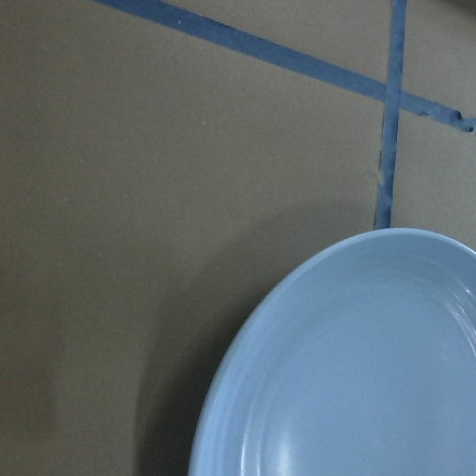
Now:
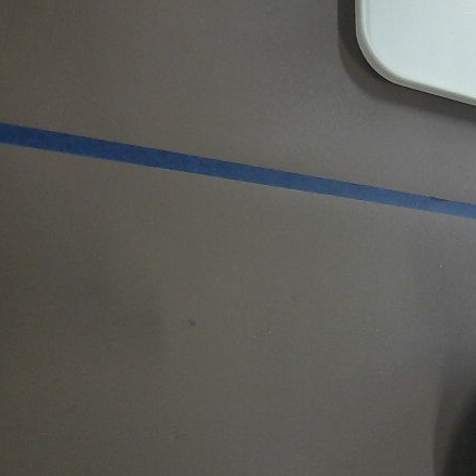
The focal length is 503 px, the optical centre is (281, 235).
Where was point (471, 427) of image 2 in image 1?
[213, 357]
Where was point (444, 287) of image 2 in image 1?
[206, 154]
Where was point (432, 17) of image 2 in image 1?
out of view
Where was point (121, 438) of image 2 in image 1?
out of view
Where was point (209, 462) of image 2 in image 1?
out of view
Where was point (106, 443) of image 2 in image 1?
out of view
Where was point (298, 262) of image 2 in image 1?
out of view
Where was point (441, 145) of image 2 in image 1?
out of view
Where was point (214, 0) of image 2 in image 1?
out of view
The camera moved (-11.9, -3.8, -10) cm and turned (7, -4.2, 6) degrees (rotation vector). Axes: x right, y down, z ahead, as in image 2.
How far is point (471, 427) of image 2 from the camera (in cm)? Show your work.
Match in image 1: (213, 357)
Lens distortion: small
Without the rotation = (213, 357) rotated by (-7, 4.2, -6) degrees = (265, 428)
Shift in x = 265 - 471 = -206 px
Pixels from centre = 265 - 281 = -16 px
Depth = (focal length * move right - pixels from centre * move ahead) / shift = (503 * (-11.9) - (-16) * (-10)) / (-206) = (-5985.7 - 160) / (-206) = -6145.7 / (-206) = 29.8 cm
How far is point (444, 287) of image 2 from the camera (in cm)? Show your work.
Match in image 1: (206, 154)
Lens distortion: small
Without the rotation = (206, 154) rotated by (-7, 4.2, -6) degrees = (239, 223)
Shift in x = 239 - 444 = -205 px
Pixels from centre = 239 - 281 = -42 px
Depth = (focal length * move right - pixels from centre * move ahead) / shift = (503 * (-11.9) - (-42) * (-10)) / (-205) = (-5985.7 - 420) / (-205) = -6405.7 / (-205) = 31.2 cm
